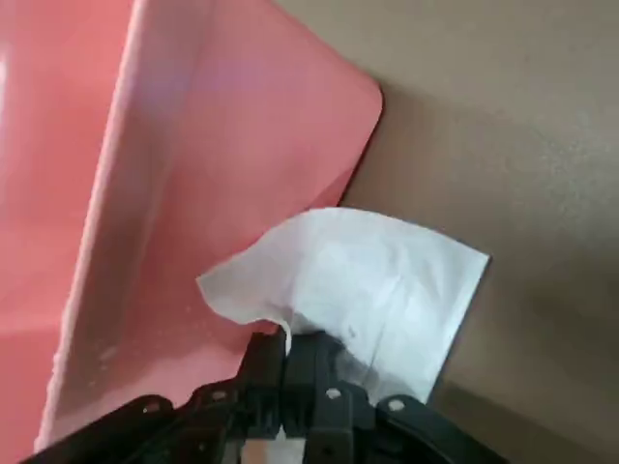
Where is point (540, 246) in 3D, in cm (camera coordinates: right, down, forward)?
(7.2, 0.4, 11.8)

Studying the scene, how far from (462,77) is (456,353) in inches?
3.94

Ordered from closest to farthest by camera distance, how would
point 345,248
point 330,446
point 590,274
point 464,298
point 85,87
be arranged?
point 330,446 < point 590,274 < point 464,298 < point 345,248 < point 85,87

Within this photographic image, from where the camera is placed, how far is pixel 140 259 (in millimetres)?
106

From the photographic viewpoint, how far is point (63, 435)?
0.120 metres

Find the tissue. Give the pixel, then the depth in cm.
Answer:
[373,291], 14.9 cm

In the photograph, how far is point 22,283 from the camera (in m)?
0.317

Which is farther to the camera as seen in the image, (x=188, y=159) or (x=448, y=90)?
(x=448, y=90)

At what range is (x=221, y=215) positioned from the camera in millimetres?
120

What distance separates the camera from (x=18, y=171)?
274 mm

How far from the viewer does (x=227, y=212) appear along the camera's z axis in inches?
4.76

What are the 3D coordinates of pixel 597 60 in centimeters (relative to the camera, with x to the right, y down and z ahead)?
(8.3, -5.2, 10.9)

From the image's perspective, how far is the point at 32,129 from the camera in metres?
0.265

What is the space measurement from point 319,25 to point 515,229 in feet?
0.433

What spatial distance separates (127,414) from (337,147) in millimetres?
110

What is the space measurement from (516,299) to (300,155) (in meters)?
0.087

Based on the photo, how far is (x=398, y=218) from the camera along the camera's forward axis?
150mm

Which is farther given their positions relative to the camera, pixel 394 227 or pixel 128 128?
pixel 394 227
